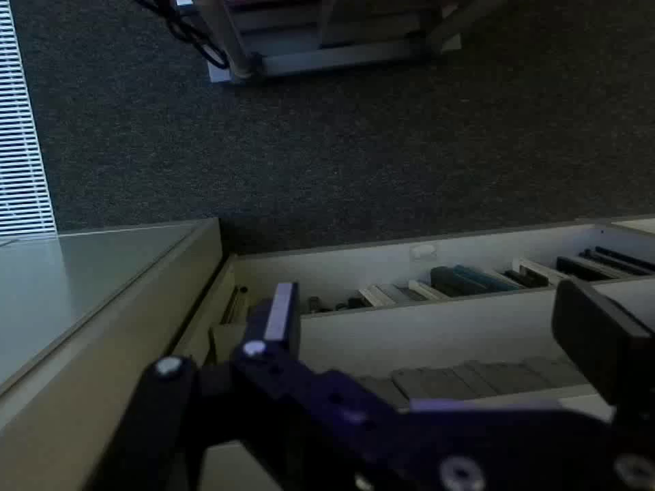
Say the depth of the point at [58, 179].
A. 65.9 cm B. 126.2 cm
A
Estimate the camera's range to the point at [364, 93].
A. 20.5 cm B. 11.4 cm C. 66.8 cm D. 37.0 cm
C
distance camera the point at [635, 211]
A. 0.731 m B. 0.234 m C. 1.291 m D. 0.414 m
A
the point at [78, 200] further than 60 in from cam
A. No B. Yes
A
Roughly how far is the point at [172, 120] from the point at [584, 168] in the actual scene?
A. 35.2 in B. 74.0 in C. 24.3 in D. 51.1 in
C
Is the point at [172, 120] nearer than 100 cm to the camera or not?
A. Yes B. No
A
